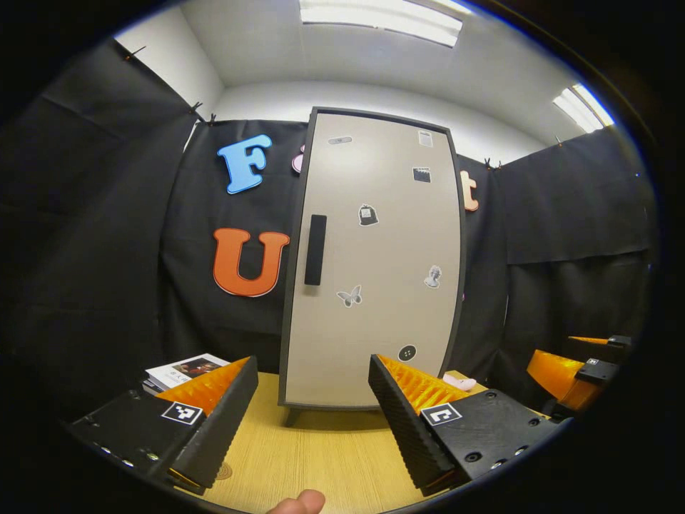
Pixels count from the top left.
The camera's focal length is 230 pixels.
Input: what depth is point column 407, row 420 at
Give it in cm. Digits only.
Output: 7
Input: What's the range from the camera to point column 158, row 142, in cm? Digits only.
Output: 61
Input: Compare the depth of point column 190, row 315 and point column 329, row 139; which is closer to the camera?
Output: point column 329, row 139
